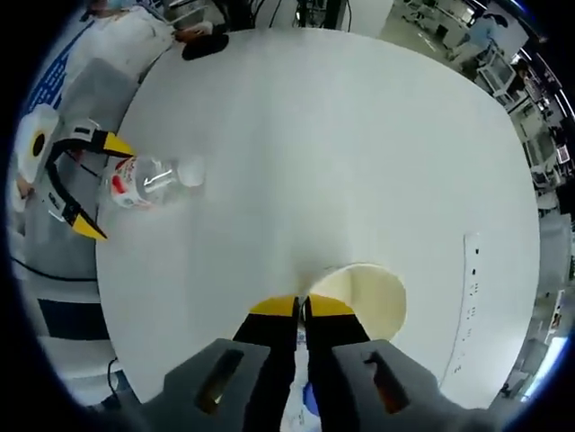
Q: Which sits in front relative to the camera, the spot at column 384, row 92 or the spot at column 228, row 239?
A: The closer one is the spot at column 228, row 239.
Q: Need depth of the spot at column 225, row 183 from the camera. (Unit: centimetres)
A: That's 19.2 cm.
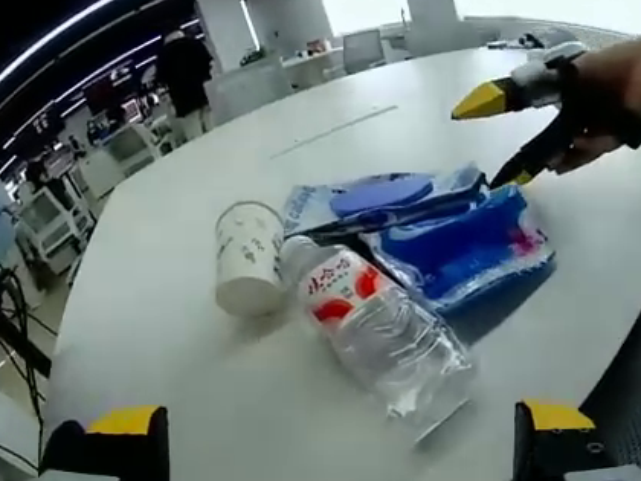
Q: Which sits in front relative to the camera, the spot at column 510, row 26 or the spot at column 492, row 271?
A: The closer one is the spot at column 492, row 271.
Q: Need depth of the spot at column 594, row 170 from the camera. (Unit: centimetres)
A: That's 28.7 cm.
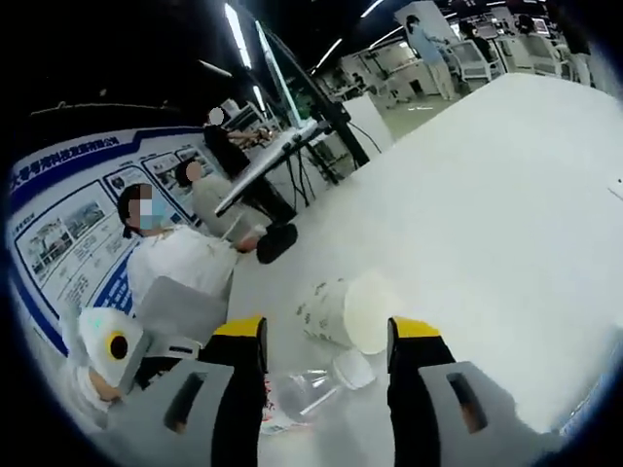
Q: Which sits in front relative to the camera, the spot at column 325, row 315 or the spot at column 383, row 170?
A: The closer one is the spot at column 325, row 315.
Q: Need depth of the spot at column 173, row 161 from the camera. (Unit: centimetres)
A: That's 248.1 cm.
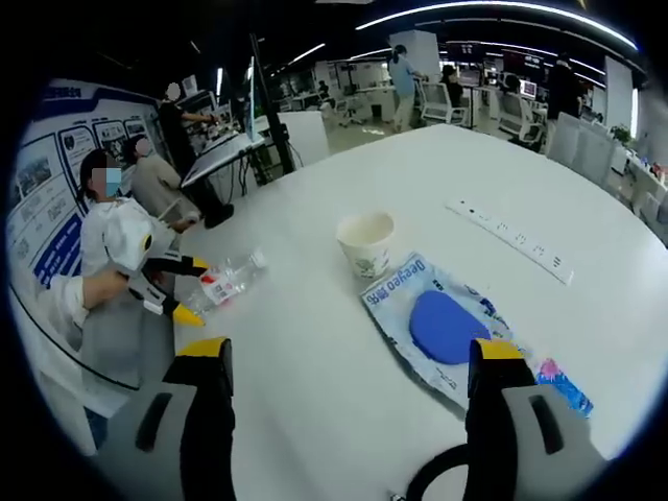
Q: Which sits in front relative to the camera, the spot at column 279, row 90 or the spot at column 423, row 295?
A: The closer one is the spot at column 423, row 295.
Q: Need depth of the spot at column 303, row 242 from the camera. (Unit: centimetres)
A: That's 39.7 cm.
